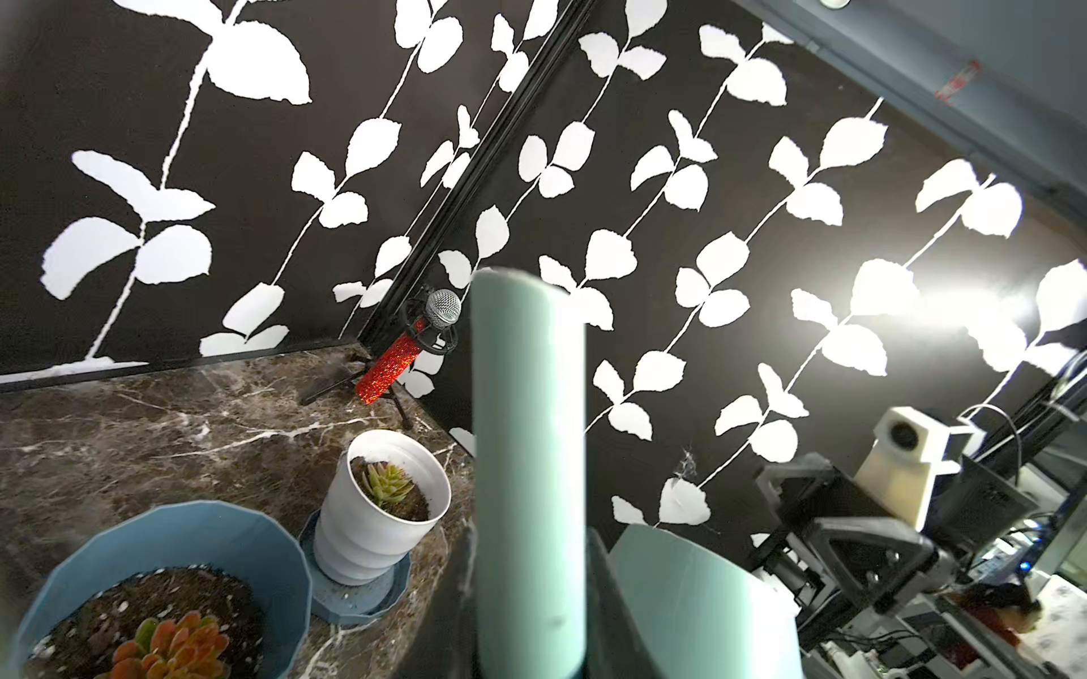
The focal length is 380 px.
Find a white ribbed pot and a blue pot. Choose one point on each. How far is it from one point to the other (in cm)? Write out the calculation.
White ribbed pot: at (360, 538), depth ≈ 38.3 cm
Blue pot: at (224, 536), depth ≈ 28.5 cm
Difference across the image ≈ 7.8 cm
Depth difference = 38.3 - 28.5 = 9.8 cm
Distance = √(difference across the image² + depth difference²) = √(7.8² + 9.8²) = 12.5 cm
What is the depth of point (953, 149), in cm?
62.9
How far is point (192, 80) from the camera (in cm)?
34.9
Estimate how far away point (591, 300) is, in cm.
78.2
